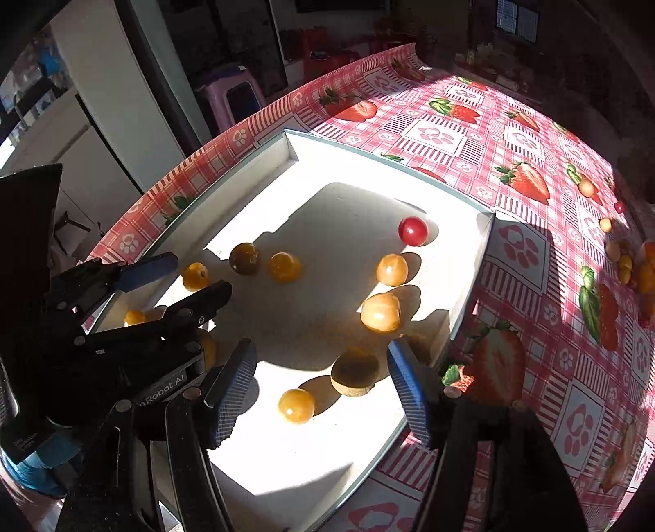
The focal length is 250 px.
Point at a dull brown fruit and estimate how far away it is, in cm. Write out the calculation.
Location: (355, 371)
Opposite edges: (330, 373), (380, 373)
Span in pixels = 380 - 330 = 50 px
Physical span: about 2.5 cm
Depth = focal length * physical span / span in pixels = 250 * 2.5 / 50 = 12.5 cm
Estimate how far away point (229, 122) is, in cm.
105.8
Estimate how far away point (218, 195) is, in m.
0.198
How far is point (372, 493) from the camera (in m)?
0.106
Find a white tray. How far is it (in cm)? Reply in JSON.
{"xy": [450, 280], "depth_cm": 16.2}
